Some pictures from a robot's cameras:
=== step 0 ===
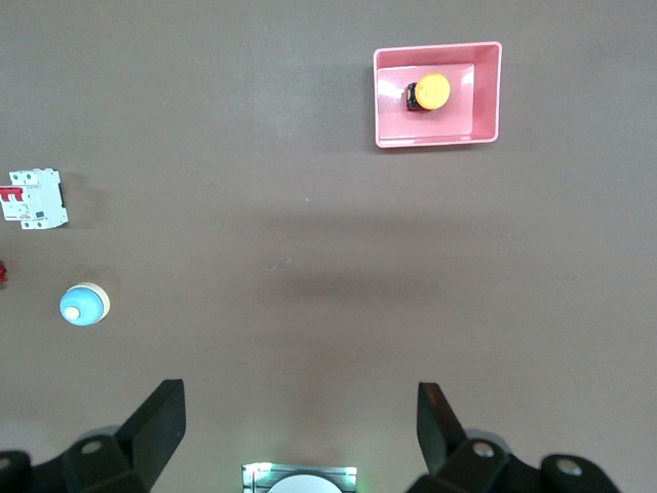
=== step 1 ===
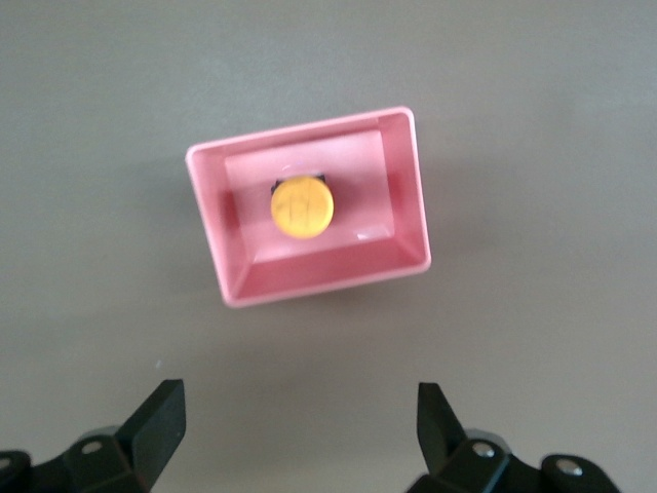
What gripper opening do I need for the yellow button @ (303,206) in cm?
3.9 centimetres
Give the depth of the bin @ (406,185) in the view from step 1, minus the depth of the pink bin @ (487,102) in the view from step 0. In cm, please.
-19.3 centimetres
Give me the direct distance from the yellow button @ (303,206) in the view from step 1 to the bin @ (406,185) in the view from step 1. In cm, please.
8.4 centimetres
